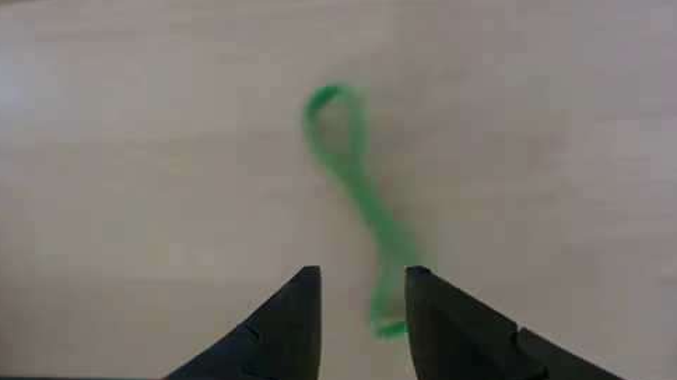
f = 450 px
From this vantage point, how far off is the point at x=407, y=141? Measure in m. Approx. 0.131 meters
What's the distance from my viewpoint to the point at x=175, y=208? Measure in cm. Approx. 14.1 centimeters
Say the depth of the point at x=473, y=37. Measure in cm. Approx. 12.5 centimeters
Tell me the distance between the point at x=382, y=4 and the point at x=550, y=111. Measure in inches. Approx. 2.1 inches
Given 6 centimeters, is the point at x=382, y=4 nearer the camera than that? No
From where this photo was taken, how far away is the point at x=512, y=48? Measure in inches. Approx. 4.9 inches
